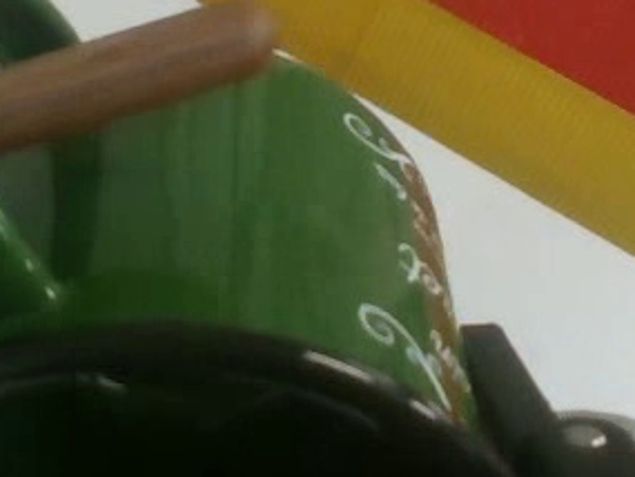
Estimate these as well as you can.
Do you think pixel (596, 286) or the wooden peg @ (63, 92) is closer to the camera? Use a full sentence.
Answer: Of pixel (596, 286) and the wooden peg @ (63, 92), the one in front from the camera's view is the wooden peg @ (63, 92).
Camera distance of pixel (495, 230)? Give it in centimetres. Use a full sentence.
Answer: Measured from the camera, pixel (495, 230) is 62.2 centimeters away.
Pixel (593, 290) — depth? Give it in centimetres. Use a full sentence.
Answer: The photo places pixel (593, 290) at a depth of 62.0 centimeters.
